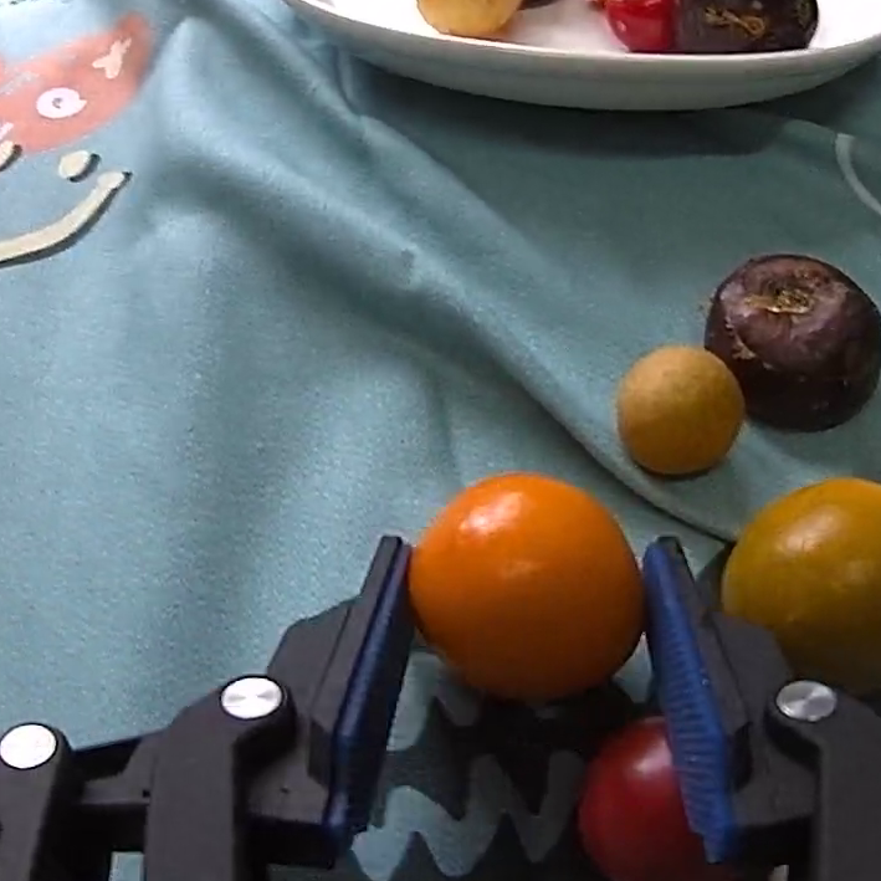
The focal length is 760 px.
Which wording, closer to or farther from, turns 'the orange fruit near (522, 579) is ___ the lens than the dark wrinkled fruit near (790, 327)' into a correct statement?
Closer to
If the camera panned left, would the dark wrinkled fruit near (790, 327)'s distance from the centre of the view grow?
Yes
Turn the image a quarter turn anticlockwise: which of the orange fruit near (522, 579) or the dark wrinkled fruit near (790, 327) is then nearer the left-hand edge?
The dark wrinkled fruit
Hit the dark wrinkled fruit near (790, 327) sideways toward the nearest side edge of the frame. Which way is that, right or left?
Right
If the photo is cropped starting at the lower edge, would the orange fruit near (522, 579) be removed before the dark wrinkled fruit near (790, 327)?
Yes
